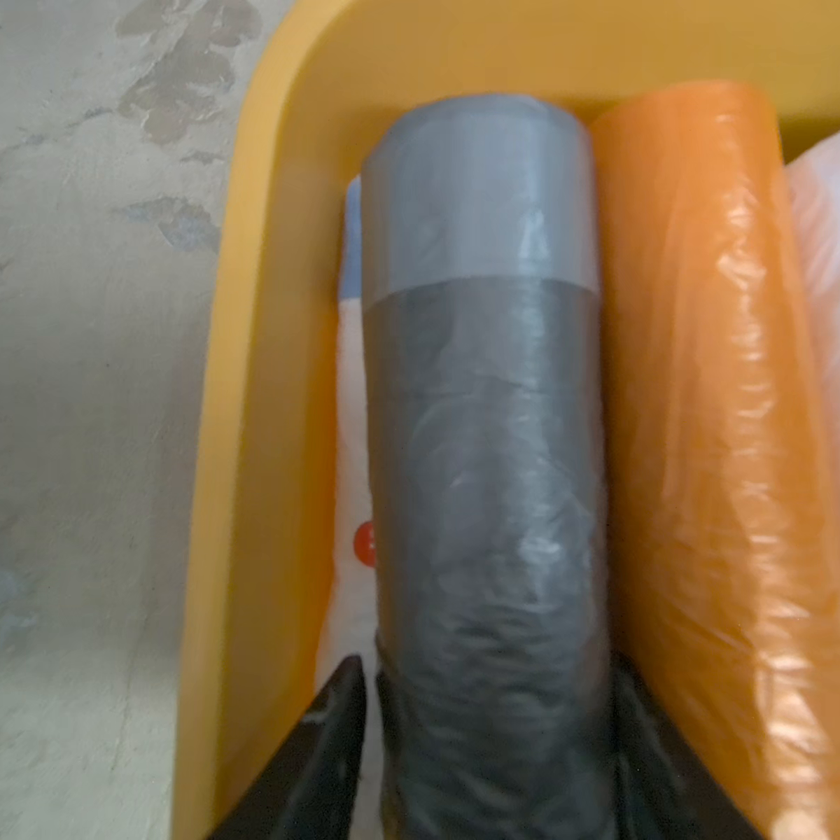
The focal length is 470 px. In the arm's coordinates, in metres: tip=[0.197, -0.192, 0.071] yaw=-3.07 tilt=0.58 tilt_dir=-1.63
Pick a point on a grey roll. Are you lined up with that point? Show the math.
Grey roll: pixel (484, 435)
Where the gripper would land: (485, 672)
Offset right in the image ≈ -0.002 m
Offset up in the image ≈ 0.044 m
Image right, in the arm's axes = (cos(yaw), sin(yaw)) = (cos(-3.07), sin(-3.07)) = (-0.997, -0.072)
Image up, in the arm's axes = (-sin(yaw), cos(yaw)) = (0.072, -0.997)
Move = offset right · image right + offset up · image up = -0.002 · (-0.997, -0.072) + 0.044 · (0.072, -0.997) = (0.005, -0.044) m
New position = tip + move = (0.197, -0.192) + (0.005, -0.044) = (0.202, -0.236) m
Length of the move = √(0.005² + (-0.044)²) = 0.044 m
Lined up (within 0.02 m)? 0.044 ≥ 0.02, so no
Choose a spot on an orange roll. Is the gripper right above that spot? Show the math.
Orange roll: pixel (707, 364)
Where the gripper would land: (485, 672)
Offset right in the image ≈ 0.037 m
Offset up in the image ≈ 0.055 m
Image right, in the arm's axes = (cos(yaw), sin(yaw)) = (cos(-3.07), sin(-3.07)) = (-0.997, -0.072)
Image up, in the arm's axes = (-sin(yaw), cos(yaw)) = (0.072, -0.997)
Move = offset right · image right + offset up · image up = 0.037 · (-0.997, -0.072) + 0.055 · (0.072, -0.997) = (-0.033, -0.057) m
New position = tip + move = (0.197, -0.192) + (-0.033, -0.057) = (0.164, -0.249) m
Length of the move = √((-0.033)² + (-0.057)²) = 0.066 m
Lined up (within 0.02 m)? 0.066 ≥ 0.02, so no
